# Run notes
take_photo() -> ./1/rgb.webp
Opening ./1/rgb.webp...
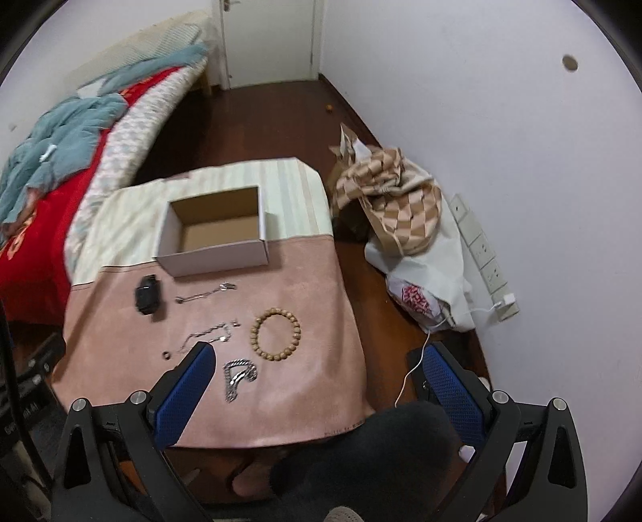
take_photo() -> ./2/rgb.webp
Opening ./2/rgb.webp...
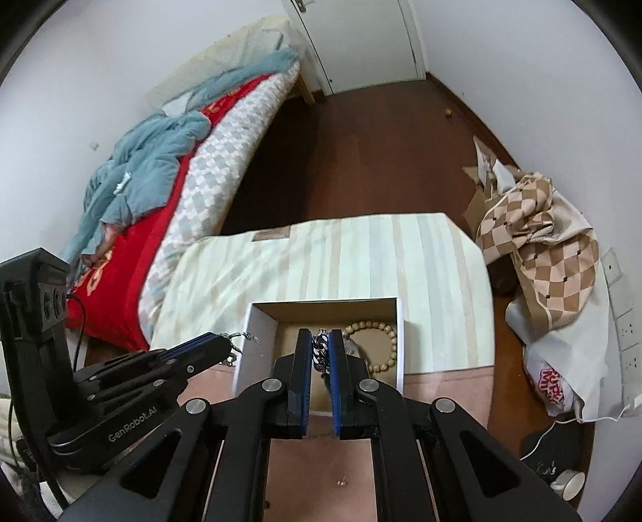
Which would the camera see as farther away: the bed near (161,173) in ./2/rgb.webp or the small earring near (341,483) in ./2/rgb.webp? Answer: The bed.
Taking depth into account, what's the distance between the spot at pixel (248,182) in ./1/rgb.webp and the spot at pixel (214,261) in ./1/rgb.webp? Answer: Approximately 8.6 inches.
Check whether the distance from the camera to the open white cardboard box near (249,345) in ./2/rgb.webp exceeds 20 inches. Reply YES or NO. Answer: NO.
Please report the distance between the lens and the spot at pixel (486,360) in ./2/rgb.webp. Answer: Approximately 9.1 inches.
